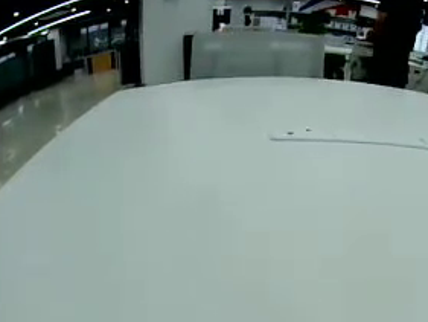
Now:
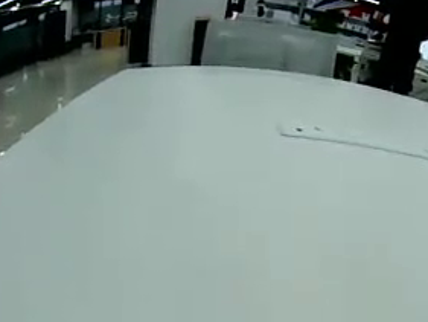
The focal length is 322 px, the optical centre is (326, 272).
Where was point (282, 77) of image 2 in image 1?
[273, 82]
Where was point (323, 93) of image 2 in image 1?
[316, 95]
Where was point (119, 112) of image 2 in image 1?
[114, 134]
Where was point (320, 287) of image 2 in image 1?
[322, 288]
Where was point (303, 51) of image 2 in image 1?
[292, 54]
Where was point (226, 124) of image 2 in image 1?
[220, 135]
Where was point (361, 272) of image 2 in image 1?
[364, 269]
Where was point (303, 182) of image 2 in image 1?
[300, 184]
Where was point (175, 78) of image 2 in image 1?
[168, 95]
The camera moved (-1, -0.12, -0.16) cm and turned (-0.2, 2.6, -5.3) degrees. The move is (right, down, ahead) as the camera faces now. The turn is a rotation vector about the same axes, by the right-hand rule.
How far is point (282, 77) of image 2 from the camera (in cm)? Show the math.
Match in image 1: (273, 82)
Lens distortion: too large to triangulate
Depth ≈ 76.6 cm
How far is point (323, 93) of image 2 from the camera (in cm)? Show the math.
Match in image 1: (316, 95)
Lens distortion: too large to triangulate
Depth ≈ 69.3 cm
